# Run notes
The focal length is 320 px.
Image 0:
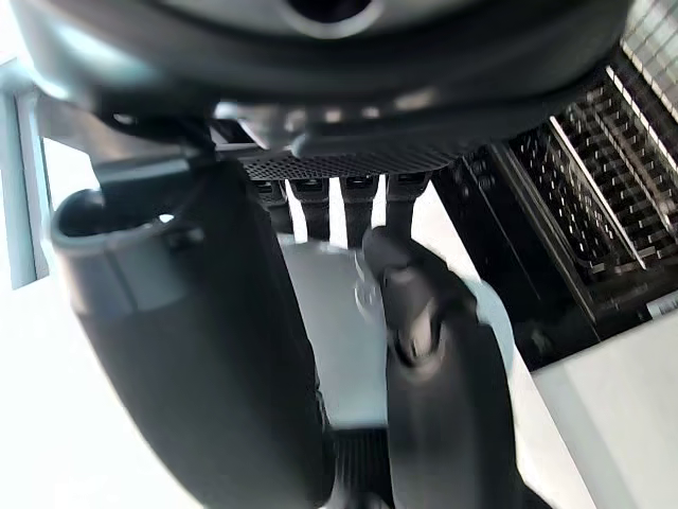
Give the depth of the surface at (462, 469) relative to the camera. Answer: Around 3.1 inches.
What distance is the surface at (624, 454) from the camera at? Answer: Roughly 13.5 inches from the viewpoint.
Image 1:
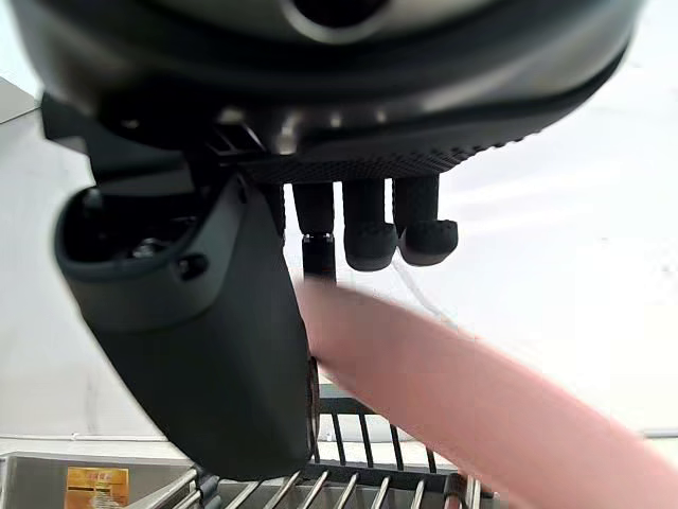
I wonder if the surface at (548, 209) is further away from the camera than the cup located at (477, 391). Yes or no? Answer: yes
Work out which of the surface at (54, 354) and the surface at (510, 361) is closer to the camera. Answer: The surface at (510, 361) is nearer the lens.
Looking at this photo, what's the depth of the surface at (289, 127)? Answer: That's 2.2 inches.
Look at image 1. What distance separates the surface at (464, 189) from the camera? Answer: Its depth is about 18.6 inches.
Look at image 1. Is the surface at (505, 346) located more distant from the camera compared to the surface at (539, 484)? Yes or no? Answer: yes
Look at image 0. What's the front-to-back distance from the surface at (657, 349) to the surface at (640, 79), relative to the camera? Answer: The gap is 3.7 inches.
